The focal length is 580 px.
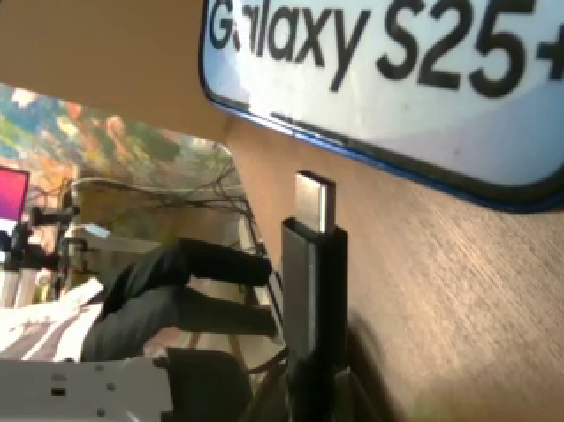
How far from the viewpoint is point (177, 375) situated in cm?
37.5

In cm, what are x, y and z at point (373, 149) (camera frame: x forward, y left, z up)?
(6.2, -1.0, 0.7)

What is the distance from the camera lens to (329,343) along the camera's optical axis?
8.4 cm

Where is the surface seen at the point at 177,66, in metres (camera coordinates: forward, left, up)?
(0.771, 0.138, 0.195)

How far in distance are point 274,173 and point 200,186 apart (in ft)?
6.325

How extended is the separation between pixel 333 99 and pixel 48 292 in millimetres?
2193

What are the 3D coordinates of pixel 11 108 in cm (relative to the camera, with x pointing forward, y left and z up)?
(227.4, 104.8, 40.2)

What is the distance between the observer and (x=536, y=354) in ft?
1.062

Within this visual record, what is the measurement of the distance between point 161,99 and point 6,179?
1.697 meters

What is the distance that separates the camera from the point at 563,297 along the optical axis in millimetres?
314

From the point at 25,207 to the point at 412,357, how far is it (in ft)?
7.124

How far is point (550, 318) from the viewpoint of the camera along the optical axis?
1.045ft

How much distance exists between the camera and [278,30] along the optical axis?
7.6 cm

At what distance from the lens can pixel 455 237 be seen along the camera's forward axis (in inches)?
15.66

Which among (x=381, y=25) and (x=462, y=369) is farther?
(x=462, y=369)

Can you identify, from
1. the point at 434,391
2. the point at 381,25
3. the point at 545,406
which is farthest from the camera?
the point at 434,391

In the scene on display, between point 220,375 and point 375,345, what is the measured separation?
13.5 centimetres

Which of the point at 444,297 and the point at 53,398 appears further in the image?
the point at 444,297

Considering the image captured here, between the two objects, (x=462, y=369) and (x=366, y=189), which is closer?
(x=462, y=369)

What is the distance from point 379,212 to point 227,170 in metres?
2.142

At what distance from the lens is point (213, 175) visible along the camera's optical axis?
2.589 m

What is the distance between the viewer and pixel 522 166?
0.047 meters

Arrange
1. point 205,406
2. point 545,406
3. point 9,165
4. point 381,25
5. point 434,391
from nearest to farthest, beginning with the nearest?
point 381,25, point 545,406, point 205,406, point 434,391, point 9,165
